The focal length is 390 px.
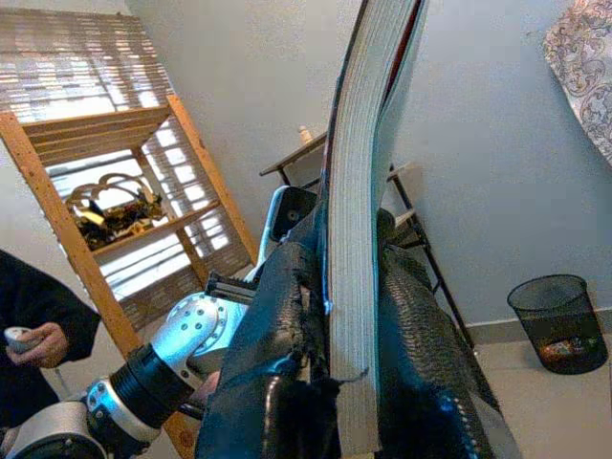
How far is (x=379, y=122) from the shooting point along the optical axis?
0.070 m

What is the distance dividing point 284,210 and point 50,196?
3.609 feet

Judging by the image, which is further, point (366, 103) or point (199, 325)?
point (199, 325)

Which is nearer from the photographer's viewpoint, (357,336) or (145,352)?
(357,336)

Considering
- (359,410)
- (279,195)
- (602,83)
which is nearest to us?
(359,410)

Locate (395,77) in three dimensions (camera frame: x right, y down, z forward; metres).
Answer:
(0.017, -0.027, 0.072)

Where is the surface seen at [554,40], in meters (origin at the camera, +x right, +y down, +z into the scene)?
(0.655, -0.484, 1.010)

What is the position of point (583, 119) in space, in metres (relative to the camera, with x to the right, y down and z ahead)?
(0.739, -0.281, 1.018)

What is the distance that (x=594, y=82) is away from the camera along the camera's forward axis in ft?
3.236

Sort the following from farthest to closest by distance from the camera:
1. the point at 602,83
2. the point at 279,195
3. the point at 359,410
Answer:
the point at 602,83 > the point at 279,195 > the point at 359,410

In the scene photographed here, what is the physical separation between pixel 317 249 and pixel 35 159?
4.304 feet

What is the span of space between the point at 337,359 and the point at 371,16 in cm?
6.0

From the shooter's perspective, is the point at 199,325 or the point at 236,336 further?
the point at 199,325

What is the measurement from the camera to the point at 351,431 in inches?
2.47

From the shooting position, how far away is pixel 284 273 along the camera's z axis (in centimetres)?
7.0

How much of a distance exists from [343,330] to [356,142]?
0.033 meters

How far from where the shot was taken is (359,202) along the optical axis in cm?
6.8

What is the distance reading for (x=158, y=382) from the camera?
287 millimetres

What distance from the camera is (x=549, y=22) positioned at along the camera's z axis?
3.384ft

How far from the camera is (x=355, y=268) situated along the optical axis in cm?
6.7

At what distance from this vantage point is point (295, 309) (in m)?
0.062
